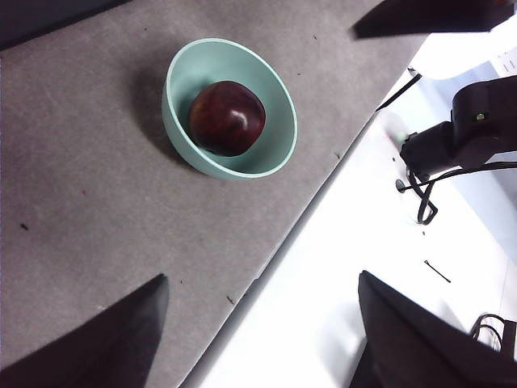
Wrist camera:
Should the jaws be shifted right to match up with the bowl seen at column 208, row 61? Return a boolean.
Answer: false
How far ahead of the fingertips, along the approach axis, is the bowl seen at column 208, row 61? Tell me briefly.
Answer: 0.232 m.
State the up/down offset of the bowl seen at column 208, row 61 from the gripper's pointing line in the gripper's frame. Answer in a sentence.
Answer: Nudge it 0.068 m up.
